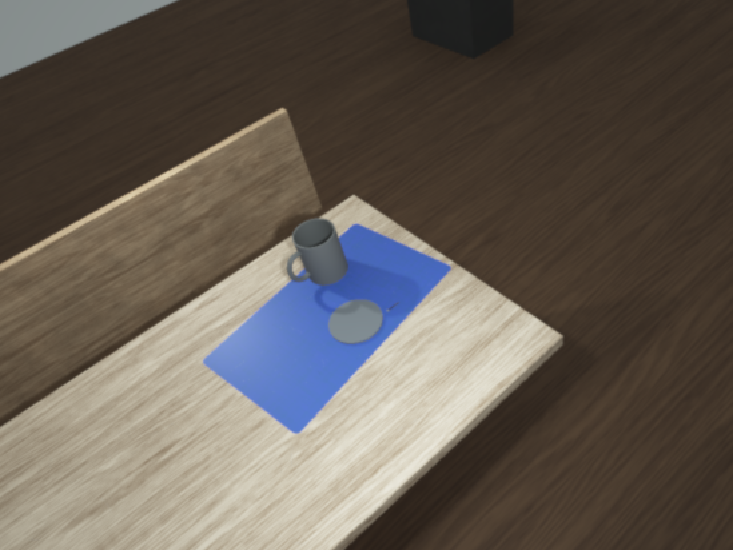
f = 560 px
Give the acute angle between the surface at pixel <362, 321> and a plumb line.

90 degrees

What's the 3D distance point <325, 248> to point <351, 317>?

0.129 m

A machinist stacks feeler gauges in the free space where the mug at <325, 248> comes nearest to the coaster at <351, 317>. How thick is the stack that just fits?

0.062 m

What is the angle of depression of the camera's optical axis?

45 degrees

